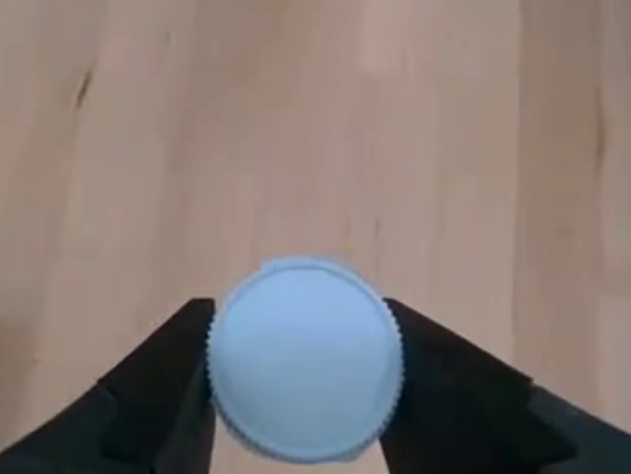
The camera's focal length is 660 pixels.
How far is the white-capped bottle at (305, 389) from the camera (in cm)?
8.8
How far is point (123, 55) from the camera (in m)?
0.355
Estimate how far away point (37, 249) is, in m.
0.325
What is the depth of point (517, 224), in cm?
35.4
